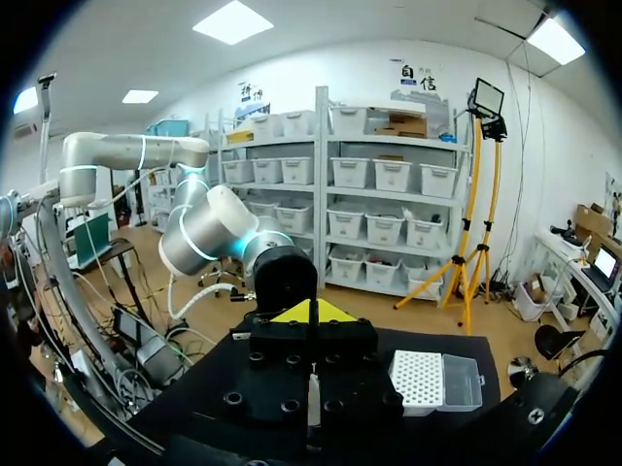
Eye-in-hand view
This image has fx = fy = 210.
### between pixel (447, 377) and pixel (199, 113) which is further from camera
Pixel (199, 113).

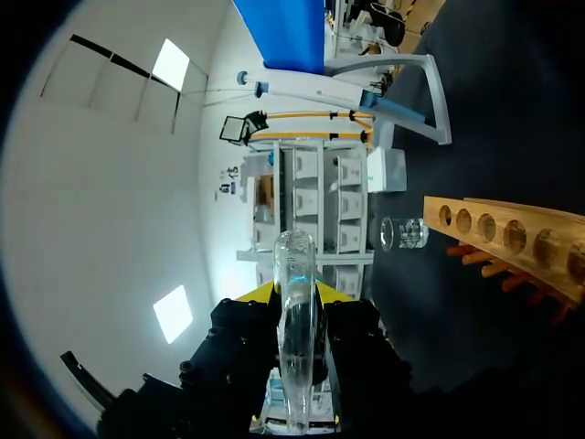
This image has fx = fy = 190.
### between pixel (302, 209) and pixel (392, 311) which is further from camera
Pixel (302, 209).

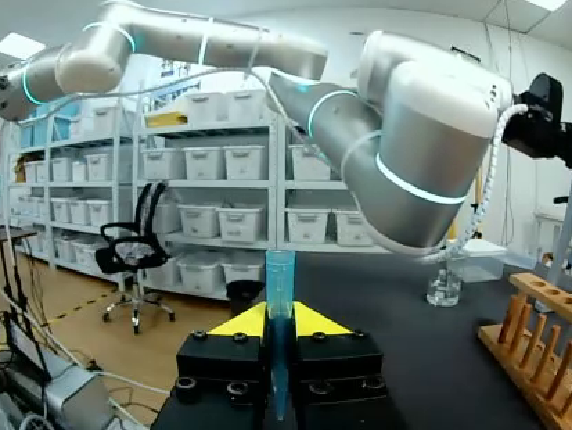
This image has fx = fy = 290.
### between pixel (234, 129) and pixel (54, 246) which is further from camera
Pixel (54, 246).

